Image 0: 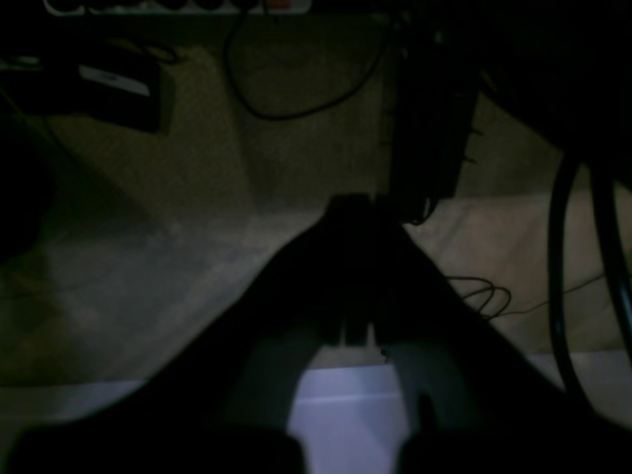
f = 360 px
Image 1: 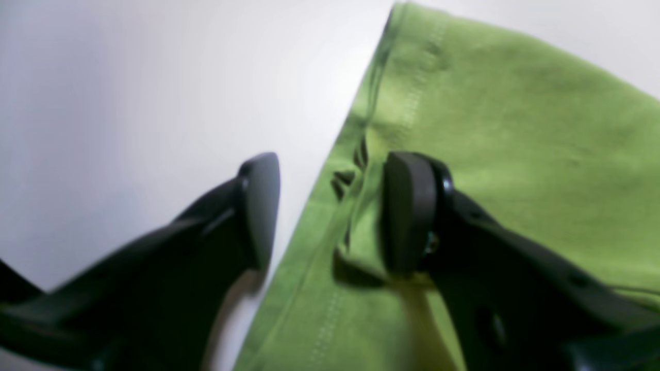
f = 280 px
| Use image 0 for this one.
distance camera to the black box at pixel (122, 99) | 20.1 inches. |
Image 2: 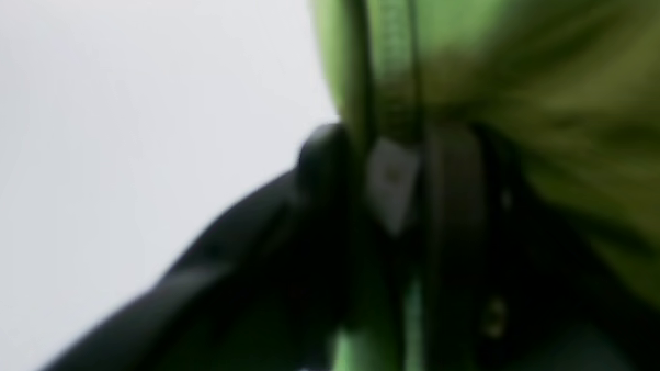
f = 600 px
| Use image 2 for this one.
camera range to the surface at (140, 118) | 6.0 inches. |
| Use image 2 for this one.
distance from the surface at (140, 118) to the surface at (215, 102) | 1.0 inches. |
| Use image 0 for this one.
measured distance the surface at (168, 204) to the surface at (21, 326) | 20.6 inches. |
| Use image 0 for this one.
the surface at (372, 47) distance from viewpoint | 18.5 inches. |
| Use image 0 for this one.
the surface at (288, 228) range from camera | 26.4 inches. |
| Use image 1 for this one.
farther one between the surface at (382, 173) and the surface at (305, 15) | The surface at (305, 15). |
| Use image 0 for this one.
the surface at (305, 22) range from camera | 18.1 inches. |
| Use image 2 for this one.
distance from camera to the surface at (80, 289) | 6.6 inches. |
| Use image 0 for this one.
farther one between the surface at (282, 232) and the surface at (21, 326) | The surface at (21, 326). |
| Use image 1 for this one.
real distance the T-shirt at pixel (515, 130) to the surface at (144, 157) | 6.8 inches. |
